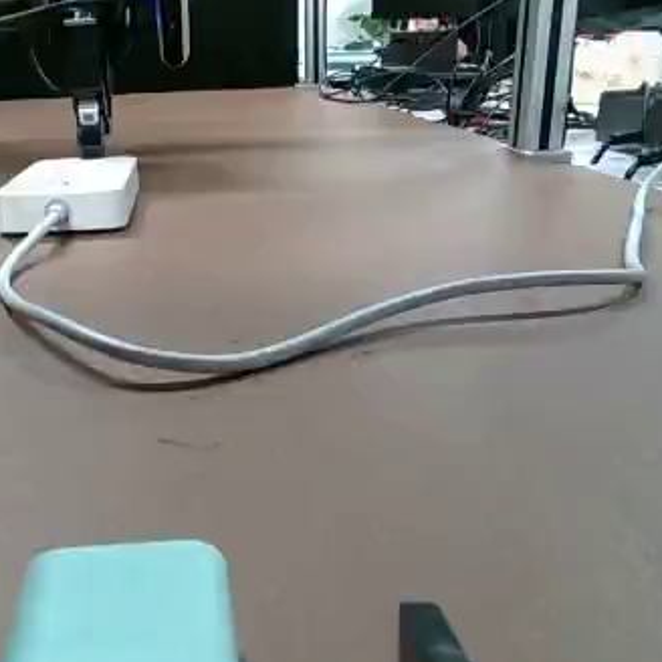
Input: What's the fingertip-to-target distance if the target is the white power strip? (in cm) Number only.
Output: 40.4
